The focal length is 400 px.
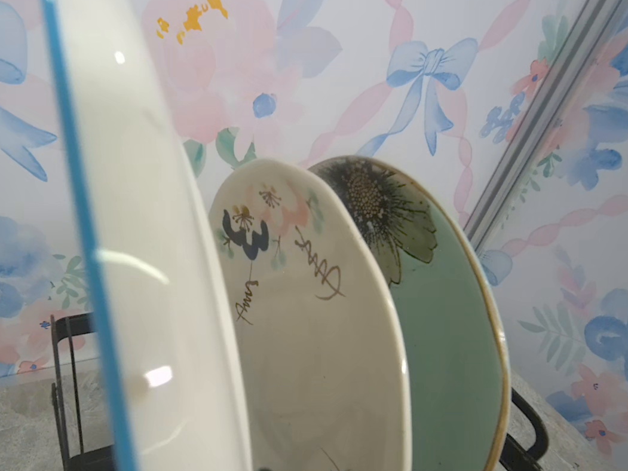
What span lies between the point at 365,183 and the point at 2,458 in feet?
1.53

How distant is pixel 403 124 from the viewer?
2.036ft

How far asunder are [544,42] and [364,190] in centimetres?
59.5

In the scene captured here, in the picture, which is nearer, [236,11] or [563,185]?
[236,11]

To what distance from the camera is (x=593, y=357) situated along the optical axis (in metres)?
0.72

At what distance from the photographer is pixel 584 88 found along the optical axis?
0.71 metres

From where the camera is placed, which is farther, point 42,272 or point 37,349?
point 37,349

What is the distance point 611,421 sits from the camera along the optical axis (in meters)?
0.70

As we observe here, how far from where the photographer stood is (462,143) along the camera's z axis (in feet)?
2.33

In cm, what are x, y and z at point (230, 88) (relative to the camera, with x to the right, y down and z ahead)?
(-9.6, -15.2, 45.0)

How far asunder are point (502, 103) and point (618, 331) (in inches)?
14.01

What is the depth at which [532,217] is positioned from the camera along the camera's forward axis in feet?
2.55

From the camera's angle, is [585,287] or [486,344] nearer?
[486,344]

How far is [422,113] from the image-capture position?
2.065 feet

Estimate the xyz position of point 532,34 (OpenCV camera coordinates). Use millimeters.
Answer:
(288, -257, 658)

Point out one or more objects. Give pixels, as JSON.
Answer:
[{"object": "pale green plate", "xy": [450, 360]}, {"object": "cream plate", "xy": [312, 360]}]

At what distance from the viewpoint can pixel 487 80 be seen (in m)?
0.66

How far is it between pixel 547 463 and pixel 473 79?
50.5 centimetres
